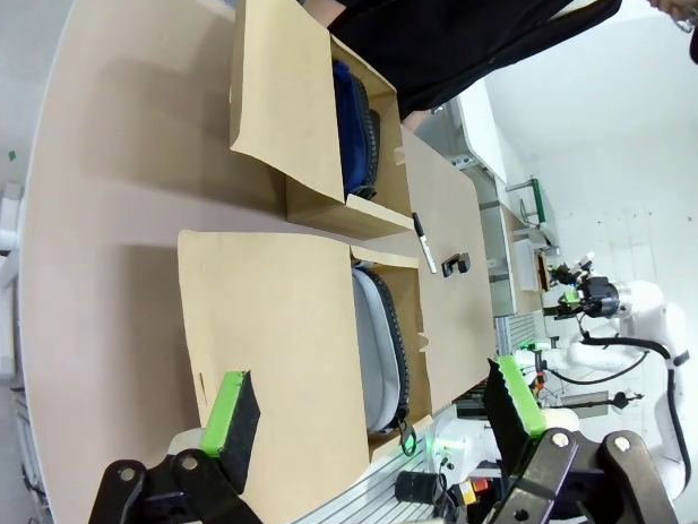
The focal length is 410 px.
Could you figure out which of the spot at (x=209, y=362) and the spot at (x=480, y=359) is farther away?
the spot at (x=480, y=359)

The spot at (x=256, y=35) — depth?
12.9 in

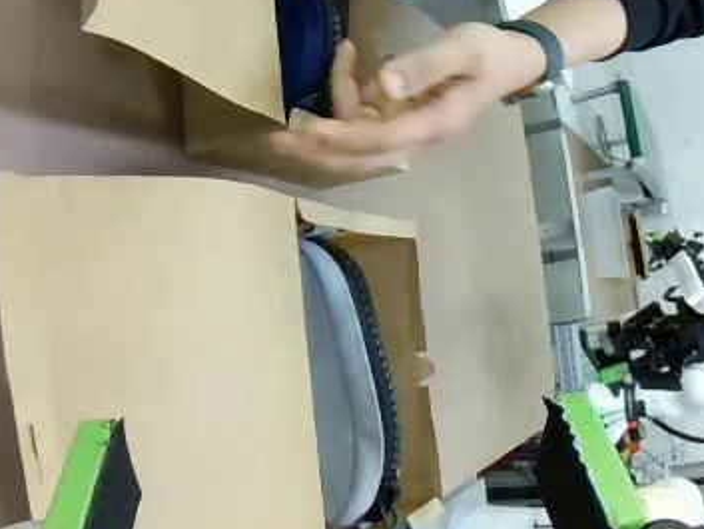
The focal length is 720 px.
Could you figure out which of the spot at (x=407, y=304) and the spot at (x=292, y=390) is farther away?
the spot at (x=407, y=304)

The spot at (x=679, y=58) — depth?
119.4 in

